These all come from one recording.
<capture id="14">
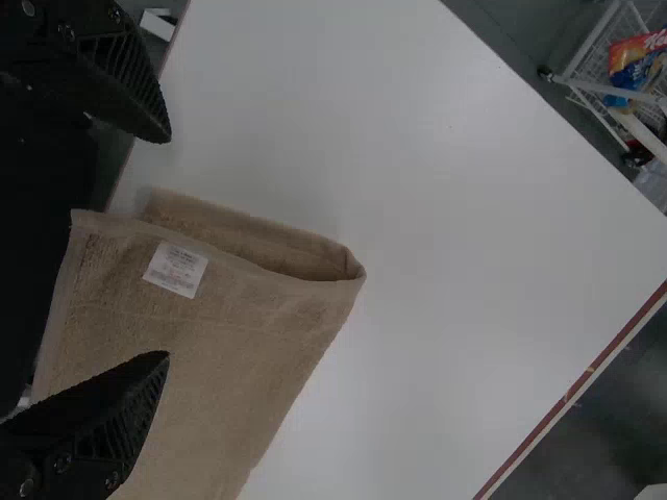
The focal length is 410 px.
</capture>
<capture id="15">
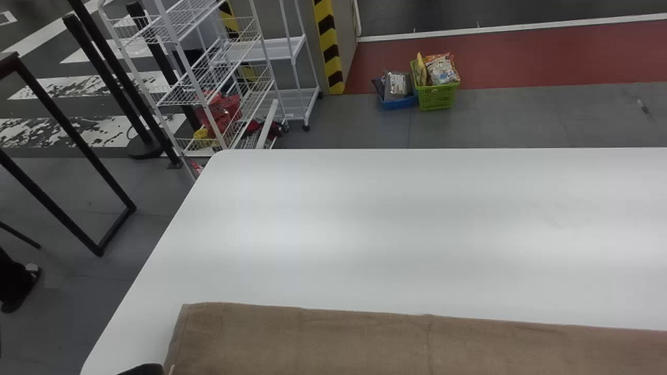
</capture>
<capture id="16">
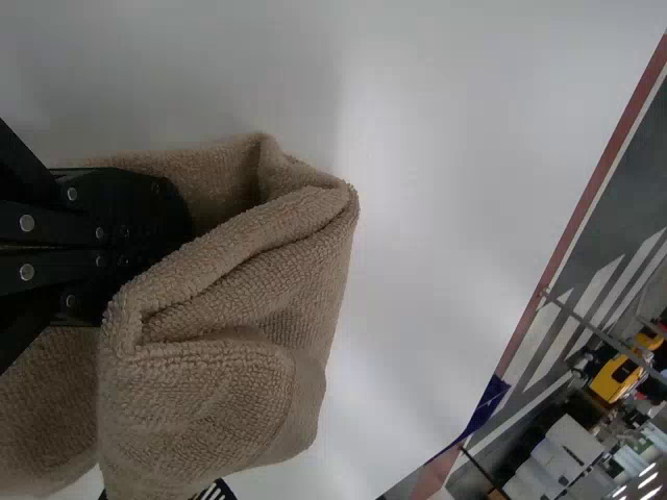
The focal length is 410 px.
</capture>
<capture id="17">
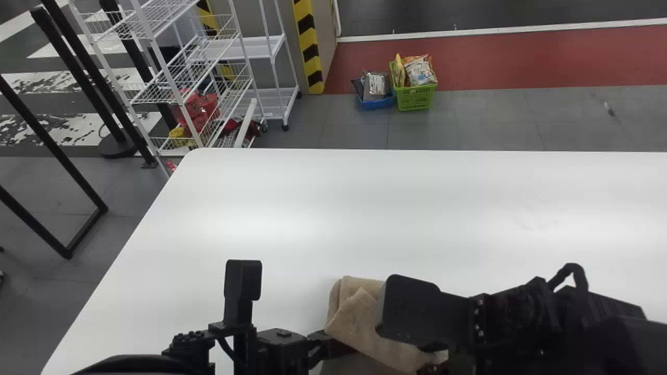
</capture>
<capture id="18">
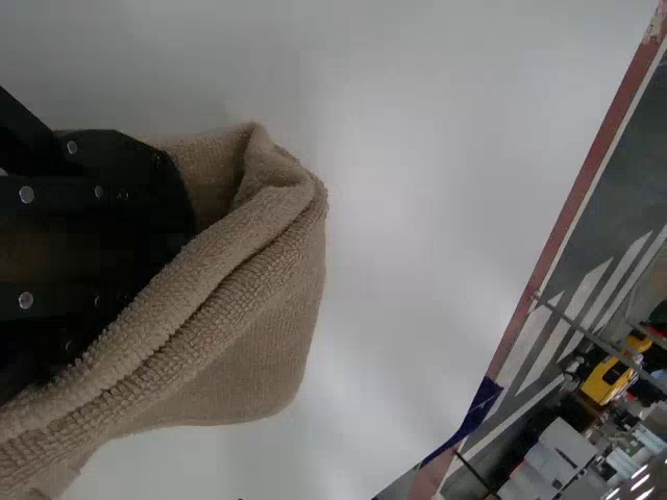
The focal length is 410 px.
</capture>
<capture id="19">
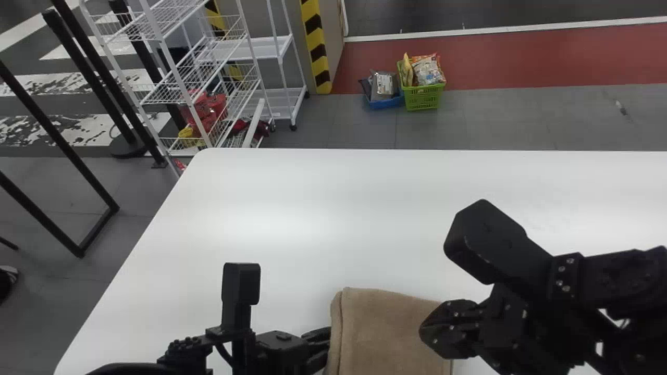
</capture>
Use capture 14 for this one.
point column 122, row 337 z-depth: 242 mm.
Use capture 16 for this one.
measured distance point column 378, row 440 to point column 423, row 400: 87 mm.
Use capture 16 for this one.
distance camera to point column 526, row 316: 3544 mm.
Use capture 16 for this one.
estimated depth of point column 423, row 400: 592 mm.
